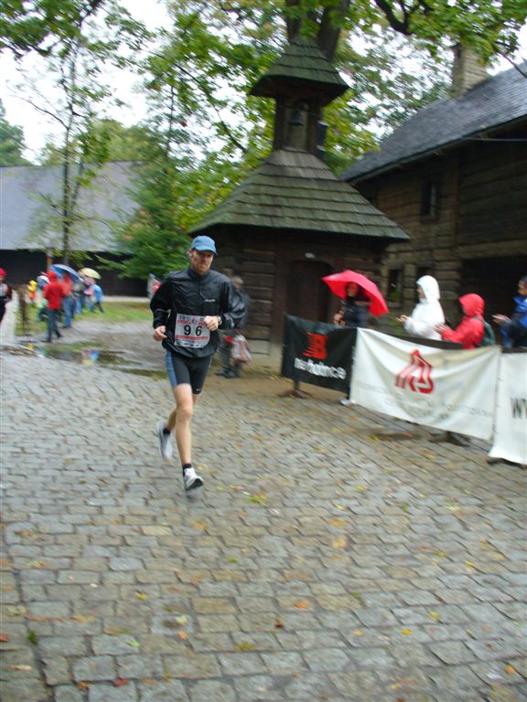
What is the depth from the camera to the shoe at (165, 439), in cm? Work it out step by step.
Edges: (161, 422), (168, 460)
Real size across the line of sight ≈ 28.6 cm
Apparent size = √((168 − 161)² + (460 − 422)²) = 39 px
Focal length ≈ 750 px
Distance = focal length × real size ÷ apparent size = 750 × 28.6 ÷ 39 = 550.0 cm
